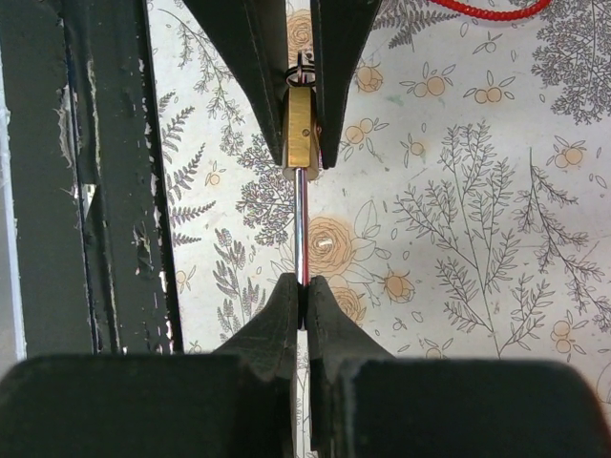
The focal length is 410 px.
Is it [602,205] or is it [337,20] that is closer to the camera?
[337,20]

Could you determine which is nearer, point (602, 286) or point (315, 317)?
point (315, 317)

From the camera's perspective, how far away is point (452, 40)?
0.27 meters

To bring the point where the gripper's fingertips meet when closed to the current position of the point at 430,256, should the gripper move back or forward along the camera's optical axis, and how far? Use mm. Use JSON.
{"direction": "forward", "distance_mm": 112}

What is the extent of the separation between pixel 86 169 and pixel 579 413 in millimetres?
343

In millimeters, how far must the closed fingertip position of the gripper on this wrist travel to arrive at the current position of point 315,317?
48

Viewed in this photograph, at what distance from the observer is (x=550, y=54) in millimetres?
256

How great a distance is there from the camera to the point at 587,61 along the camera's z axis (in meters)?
0.25

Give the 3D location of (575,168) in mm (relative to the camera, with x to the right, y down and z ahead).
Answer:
(164, -37, 249)

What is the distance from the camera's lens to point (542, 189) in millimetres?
252

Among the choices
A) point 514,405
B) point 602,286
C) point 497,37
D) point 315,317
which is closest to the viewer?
point 514,405

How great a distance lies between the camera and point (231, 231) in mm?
288

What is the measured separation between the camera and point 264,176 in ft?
0.94

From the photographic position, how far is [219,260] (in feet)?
0.94

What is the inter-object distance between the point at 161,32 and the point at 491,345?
317 mm

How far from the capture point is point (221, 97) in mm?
296

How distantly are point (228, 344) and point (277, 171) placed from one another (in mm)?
209

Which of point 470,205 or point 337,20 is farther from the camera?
point 470,205

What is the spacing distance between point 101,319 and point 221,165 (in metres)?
0.14

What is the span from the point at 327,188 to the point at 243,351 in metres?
0.21

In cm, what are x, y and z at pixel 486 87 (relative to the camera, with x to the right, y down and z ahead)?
(11.5, -9.0, 26.2)

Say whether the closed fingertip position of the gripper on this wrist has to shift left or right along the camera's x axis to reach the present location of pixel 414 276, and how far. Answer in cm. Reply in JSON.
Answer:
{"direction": "right", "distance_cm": 7.0}

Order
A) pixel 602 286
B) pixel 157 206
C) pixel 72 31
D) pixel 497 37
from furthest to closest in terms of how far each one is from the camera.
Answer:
pixel 72 31 → pixel 157 206 → pixel 497 37 → pixel 602 286

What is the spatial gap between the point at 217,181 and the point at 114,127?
94 mm

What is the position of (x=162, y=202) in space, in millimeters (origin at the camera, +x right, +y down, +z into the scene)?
(-103, -19, 300)

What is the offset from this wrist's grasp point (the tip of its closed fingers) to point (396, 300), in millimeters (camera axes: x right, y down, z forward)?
(58, 26, 114)

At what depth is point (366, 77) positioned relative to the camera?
10.93 inches
